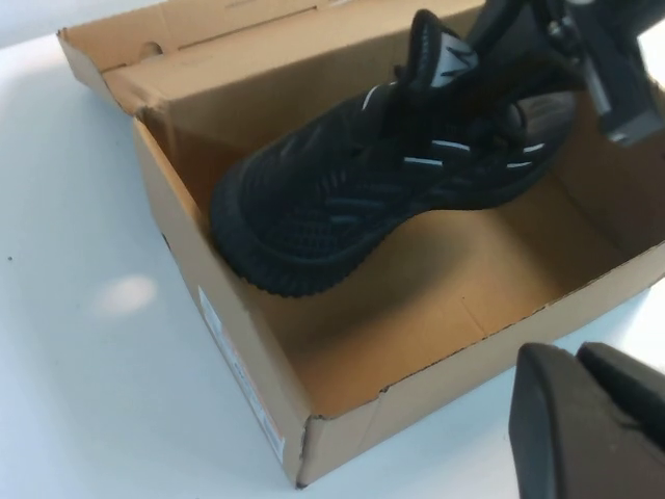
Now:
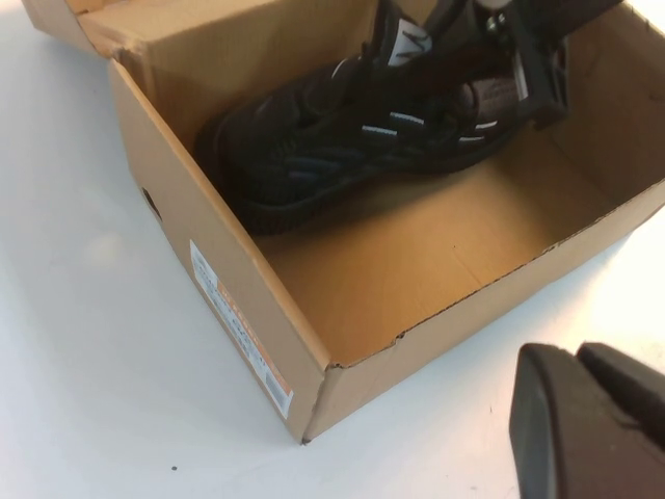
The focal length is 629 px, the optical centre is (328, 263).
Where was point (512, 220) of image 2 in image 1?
[523, 274]
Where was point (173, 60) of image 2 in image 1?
[193, 118]
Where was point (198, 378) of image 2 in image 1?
[204, 419]
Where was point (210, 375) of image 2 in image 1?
[216, 417]
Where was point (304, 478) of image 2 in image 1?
out of view
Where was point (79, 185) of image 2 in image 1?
[106, 229]
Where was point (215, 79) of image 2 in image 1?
[234, 135]
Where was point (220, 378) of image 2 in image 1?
[225, 420]
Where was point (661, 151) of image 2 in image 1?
out of view
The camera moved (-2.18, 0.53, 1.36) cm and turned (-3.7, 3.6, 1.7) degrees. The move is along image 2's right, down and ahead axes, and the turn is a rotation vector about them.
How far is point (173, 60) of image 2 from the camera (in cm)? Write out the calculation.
In image 1: (193, 118)
Lens distortion: small
Corrected for the turn = (193, 118) rotated by (3.7, -3.6, -1.7) degrees = (143, 77)
Disparity in x = 143 − 173 = -30 px
Pixels from centre = 143 − 328 = -185 px
Depth = (focal length × move right − pixels from centre × move ahead) / disparity = (629 × (-2.18) − (-185) × 1.36) / (-30) = (-1371.22 − (-251.6)) / (-30) = -1119.62 / (-30) = 37.3 cm
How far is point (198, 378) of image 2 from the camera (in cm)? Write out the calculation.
In image 1: (204, 419)
Lens distortion: small
Corrected for the turn = (204, 419) rotated by (3.7, -3.6, -1.7) degrees = (169, 383)
Disparity in x = 169 − 198 = -29 px
Pixels from centre = 169 − 328 = -159 px
Depth = (focal length × move right − pixels from centre × move ahead) / disparity = (629 × (-2.18) − (-159) × 1.36) / (-29) = (-1371.22 − (-216.24)) / (-29) = -1154.98 / (-29) = 39.8 cm
